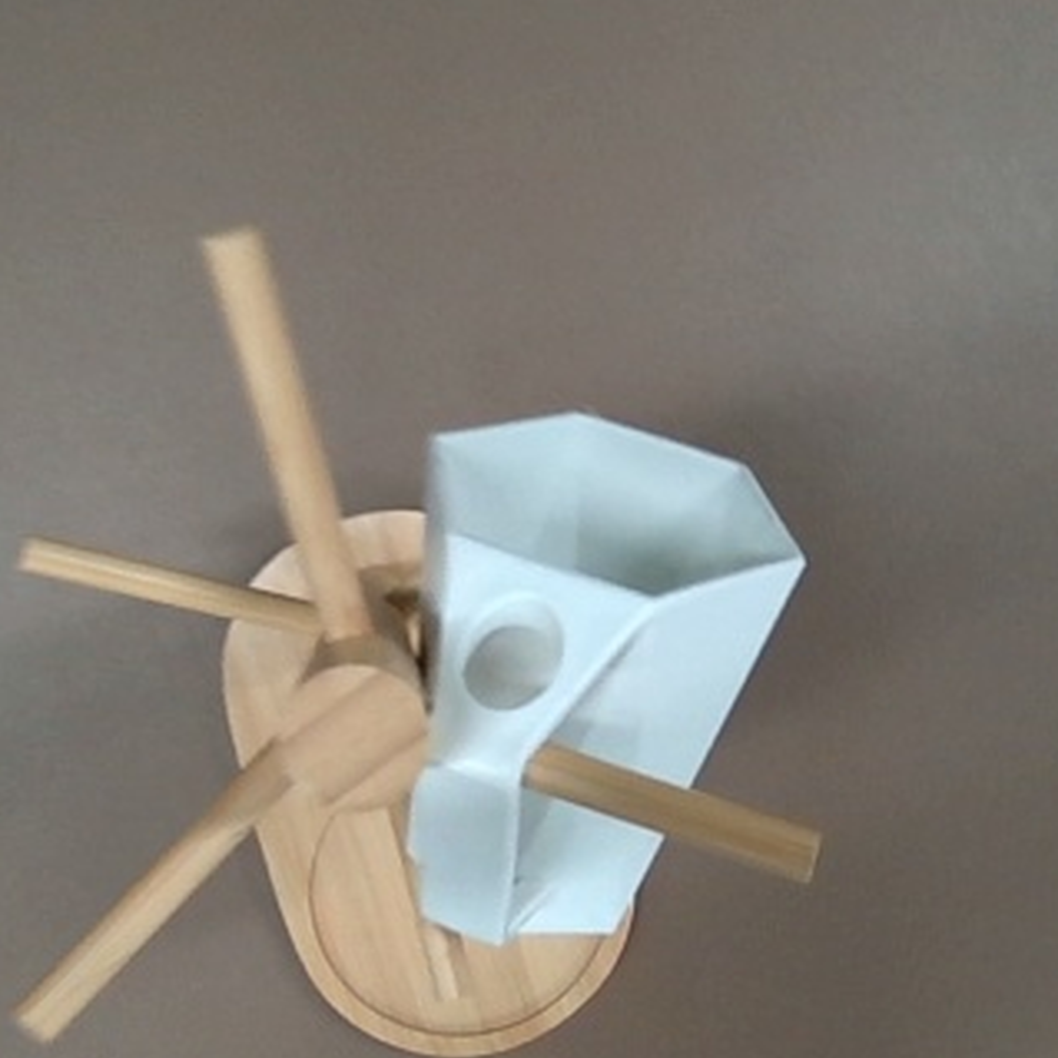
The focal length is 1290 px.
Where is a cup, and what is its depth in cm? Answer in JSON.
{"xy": [595, 638], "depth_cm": 24.4}
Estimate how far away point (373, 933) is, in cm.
50.4
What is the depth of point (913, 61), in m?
0.495
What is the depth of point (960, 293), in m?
0.510
